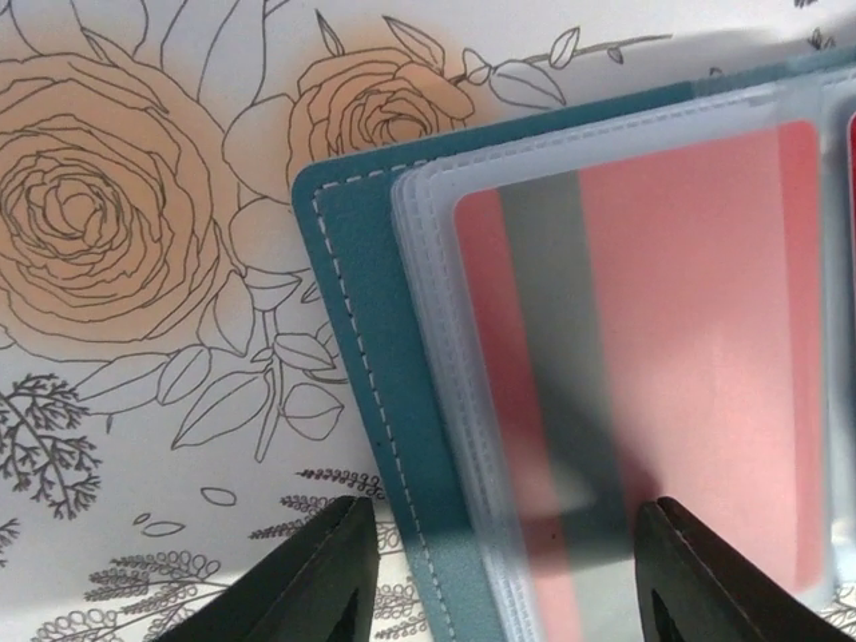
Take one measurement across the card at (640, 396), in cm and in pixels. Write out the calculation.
Real span ~ 5.3 cm
Edge pixels: (500, 427), (821, 358)
Span in the image = sqrt((821 - 500)**2 + (427 - 358)**2) = 328 px
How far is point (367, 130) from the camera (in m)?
0.081
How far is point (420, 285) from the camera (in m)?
0.080
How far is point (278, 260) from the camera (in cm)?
8.4
